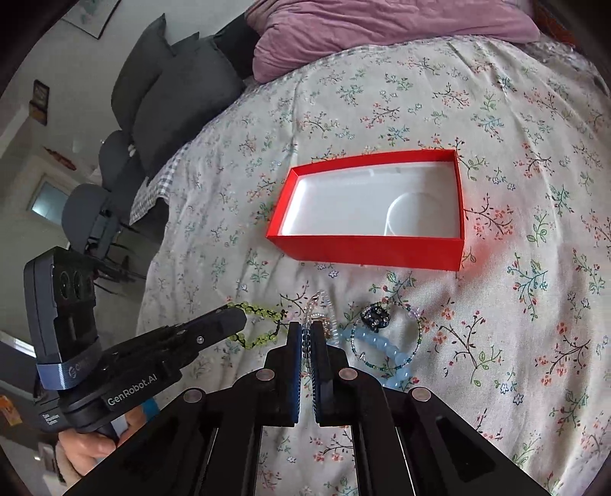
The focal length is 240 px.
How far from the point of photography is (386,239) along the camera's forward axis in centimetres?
16.2

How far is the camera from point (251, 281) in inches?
11.37

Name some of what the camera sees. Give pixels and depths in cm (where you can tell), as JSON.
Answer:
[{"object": "red box", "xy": [366, 248], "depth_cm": 18.7}, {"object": "clear bead strand", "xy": [305, 343]}, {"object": "green bead bracelet", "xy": [264, 337]}]

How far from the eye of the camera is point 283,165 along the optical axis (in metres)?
0.337

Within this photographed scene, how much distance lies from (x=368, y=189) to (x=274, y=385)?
0.631 ft

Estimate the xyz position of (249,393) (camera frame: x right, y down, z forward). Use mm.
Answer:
(-19, 42, 68)

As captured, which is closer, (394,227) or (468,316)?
(468,316)

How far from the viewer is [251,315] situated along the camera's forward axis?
0.898 feet

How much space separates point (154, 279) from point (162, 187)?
40.9cm

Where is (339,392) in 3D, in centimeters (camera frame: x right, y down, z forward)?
(1.1, 4.4, 7.4)

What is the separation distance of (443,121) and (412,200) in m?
0.152

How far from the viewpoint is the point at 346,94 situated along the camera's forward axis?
0.969 ft

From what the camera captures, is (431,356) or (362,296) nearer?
(431,356)

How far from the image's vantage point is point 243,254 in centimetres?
31.3

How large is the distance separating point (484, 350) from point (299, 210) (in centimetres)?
22.2

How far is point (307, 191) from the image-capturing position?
0.813 feet

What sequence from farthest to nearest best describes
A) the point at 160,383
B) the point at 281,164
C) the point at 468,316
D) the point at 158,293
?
the point at 158,293, the point at 281,164, the point at 468,316, the point at 160,383

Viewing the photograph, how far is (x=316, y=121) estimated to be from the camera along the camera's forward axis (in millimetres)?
322
